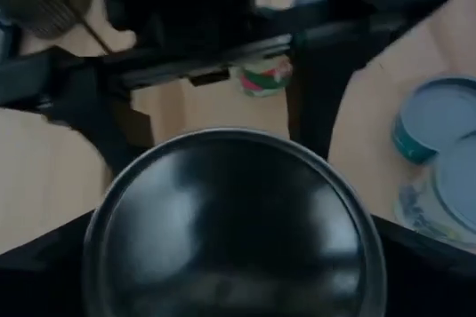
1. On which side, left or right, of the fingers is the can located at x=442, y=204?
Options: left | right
right
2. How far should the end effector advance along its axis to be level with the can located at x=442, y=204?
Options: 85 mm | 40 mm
40 mm
